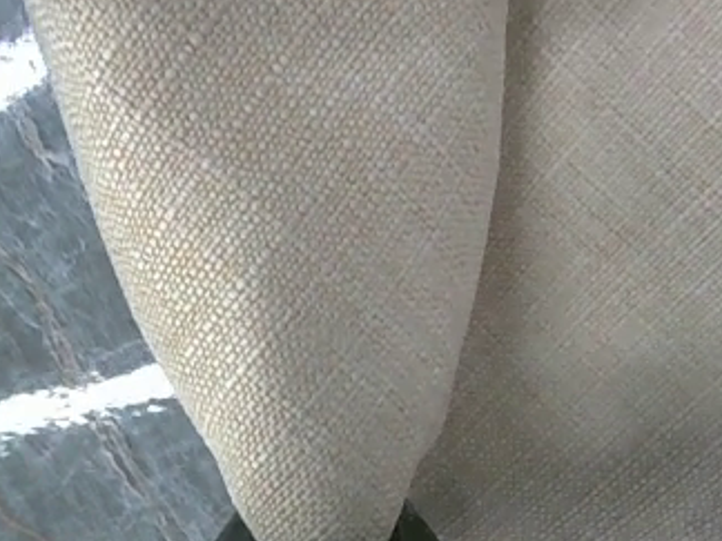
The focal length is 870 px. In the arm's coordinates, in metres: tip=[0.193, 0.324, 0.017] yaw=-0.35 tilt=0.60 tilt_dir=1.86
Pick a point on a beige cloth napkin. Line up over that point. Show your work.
Beige cloth napkin: at (625, 172)
Going straight down, the gripper lands at: (347, 491)
Offset right in the picture ≈ 0.040 m
Offset up in the picture ≈ 0.058 m
Picture right, in the arm's axes = (cos(yaw), sin(yaw)) = (cos(-0.35), sin(-0.35)) = (0.939, -0.343)
Picture up, in the arm's axes = (-sin(yaw), cos(yaw)) = (0.343, 0.939)
Move = offset right × picture right + offset up × picture up = 0.040 × (0.939, -0.343) + 0.058 × (0.343, 0.939) = (0.057, 0.041) m
Target = tip + move = (0.193, 0.324) + (0.057, 0.041) = (0.250, 0.365) m
Length of the move = √(0.057² + 0.041²) = 0.070 m
Lined up to begin with (within 0.02 m)? 0.070 ≥ 0.02, so no
